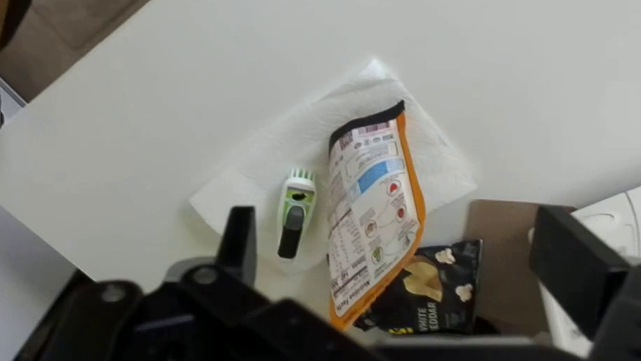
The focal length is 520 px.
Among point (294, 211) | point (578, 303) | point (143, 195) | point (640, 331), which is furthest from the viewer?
point (143, 195)

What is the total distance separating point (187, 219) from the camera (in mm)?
653

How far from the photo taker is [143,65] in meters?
0.518

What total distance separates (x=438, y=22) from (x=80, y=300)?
16.17 inches

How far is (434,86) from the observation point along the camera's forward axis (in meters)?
0.489

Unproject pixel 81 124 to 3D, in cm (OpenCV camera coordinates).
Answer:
(-27.5, -6.4, 57.8)

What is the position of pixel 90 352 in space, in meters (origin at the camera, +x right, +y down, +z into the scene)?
(-0.041, 0.030, 0.090)

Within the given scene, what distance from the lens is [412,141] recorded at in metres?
0.526

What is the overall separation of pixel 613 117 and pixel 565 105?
0.045m

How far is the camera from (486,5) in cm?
43.6

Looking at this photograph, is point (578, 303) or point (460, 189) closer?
point (578, 303)

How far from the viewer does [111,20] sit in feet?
4.277

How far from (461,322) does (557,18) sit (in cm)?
33.7

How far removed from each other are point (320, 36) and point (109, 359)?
418mm

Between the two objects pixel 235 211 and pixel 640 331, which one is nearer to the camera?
pixel 640 331

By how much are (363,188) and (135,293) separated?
35.4cm

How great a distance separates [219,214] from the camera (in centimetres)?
60.0

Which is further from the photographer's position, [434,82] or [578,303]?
[434,82]

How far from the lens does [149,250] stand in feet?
2.306

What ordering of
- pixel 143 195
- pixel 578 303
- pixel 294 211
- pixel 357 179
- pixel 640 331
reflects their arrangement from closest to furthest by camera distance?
pixel 640 331 → pixel 578 303 → pixel 357 179 → pixel 294 211 → pixel 143 195

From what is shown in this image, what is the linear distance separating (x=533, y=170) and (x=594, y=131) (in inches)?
2.62

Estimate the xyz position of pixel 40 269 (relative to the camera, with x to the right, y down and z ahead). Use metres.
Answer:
(-0.712, 0.225, 1.284)

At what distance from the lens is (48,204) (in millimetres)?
673
